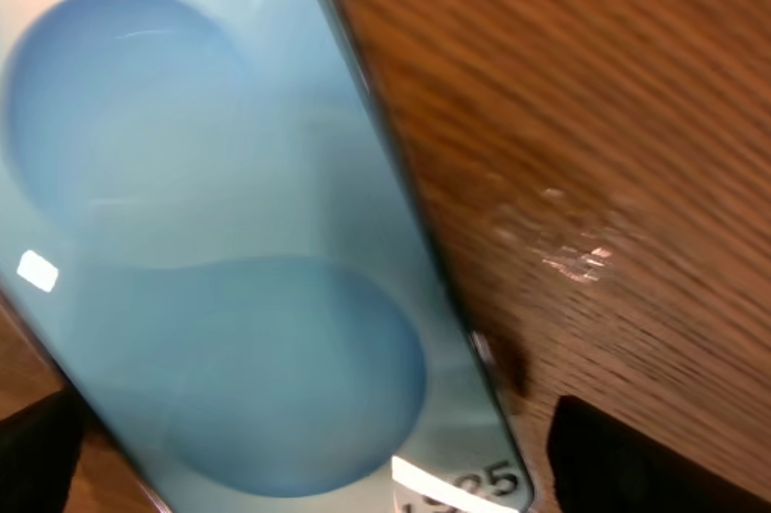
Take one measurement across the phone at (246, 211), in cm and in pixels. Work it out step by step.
Real span: about 7.4 cm
Opposite edges: (15, 311), (393, 149)
Span in the image = sqrt((393 - 15)^2 + (311 - 149)^2) = 411 px
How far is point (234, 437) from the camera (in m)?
0.10
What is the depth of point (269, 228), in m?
0.09
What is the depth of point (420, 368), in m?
0.10
